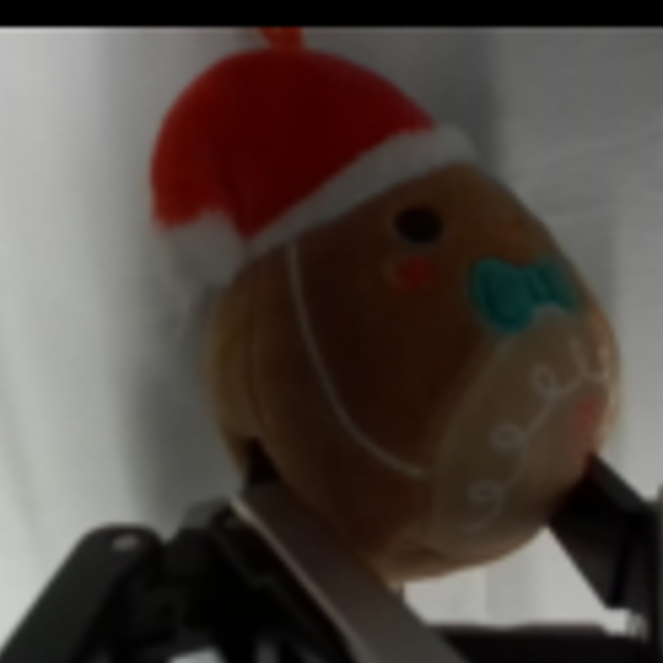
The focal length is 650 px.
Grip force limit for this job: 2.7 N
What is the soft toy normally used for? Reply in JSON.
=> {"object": "soft toy", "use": "playing, cuddling or decoration"}
I'd like the distance from the camera to the point at [212, 557]. Use a full sentence.
=> The camera's distance to the point at [212, 557] comes out to 10.6 cm.
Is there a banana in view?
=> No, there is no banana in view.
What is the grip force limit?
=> 2.7 N
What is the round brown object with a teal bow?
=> It is a plush toy that looks like a gingerbread character.
